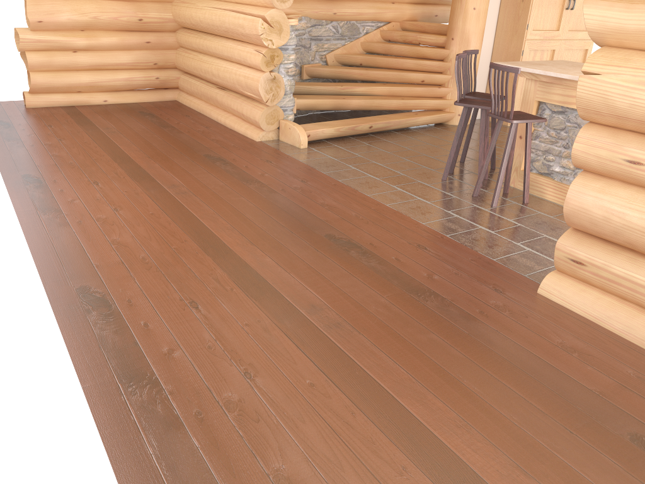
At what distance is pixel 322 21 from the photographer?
8635 millimetres

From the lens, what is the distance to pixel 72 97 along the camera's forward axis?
28.7 feet

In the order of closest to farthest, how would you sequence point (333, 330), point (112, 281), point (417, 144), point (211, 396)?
point (211, 396), point (333, 330), point (112, 281), point (417, 144)

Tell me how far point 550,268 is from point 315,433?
2.57 m

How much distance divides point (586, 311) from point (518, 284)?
0.51m

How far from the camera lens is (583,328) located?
11.6 ft

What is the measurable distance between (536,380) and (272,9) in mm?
5444

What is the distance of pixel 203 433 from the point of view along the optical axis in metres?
2.54

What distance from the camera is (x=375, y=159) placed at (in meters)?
6.83

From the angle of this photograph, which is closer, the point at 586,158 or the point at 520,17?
the point at 586,158

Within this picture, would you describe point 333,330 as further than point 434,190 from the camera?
No

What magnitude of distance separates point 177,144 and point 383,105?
122 inches

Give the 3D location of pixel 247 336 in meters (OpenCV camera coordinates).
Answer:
(-0.44, 0.55, 3.26)

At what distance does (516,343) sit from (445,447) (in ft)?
3.45

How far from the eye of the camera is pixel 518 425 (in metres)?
2.68

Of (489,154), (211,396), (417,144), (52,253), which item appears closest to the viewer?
(211,396)

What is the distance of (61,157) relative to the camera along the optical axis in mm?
6286

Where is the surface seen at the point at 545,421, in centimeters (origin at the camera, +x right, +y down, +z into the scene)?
(109, 87, 272)

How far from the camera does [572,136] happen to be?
545 centimetres

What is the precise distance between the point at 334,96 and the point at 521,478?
6.56m

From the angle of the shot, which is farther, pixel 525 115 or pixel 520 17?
pixel 520 17

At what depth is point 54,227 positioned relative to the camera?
4521mm

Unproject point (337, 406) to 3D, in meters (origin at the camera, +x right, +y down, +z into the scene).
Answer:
(0.07, 0.81, 2.74)
